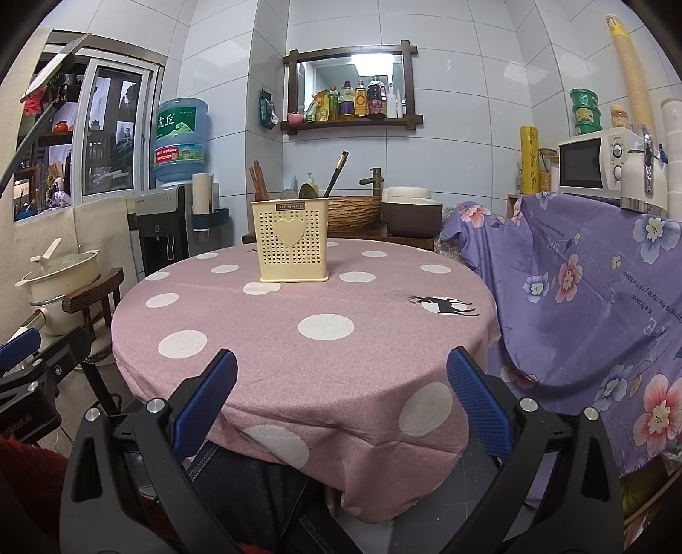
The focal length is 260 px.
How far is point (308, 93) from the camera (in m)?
1.248
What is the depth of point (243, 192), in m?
1.082
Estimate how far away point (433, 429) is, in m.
0.240
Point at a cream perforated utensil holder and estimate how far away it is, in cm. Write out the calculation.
Position in the image: (290, 227)
Edge pixels: (256, 240), (326, 240)
Size in pixels = 326 - 256 = 70 px
Real size ~ 13.0 cm
Distance = focal length * real size / size in pixels = 260 * 13.0 / 70 = 48.3 cm
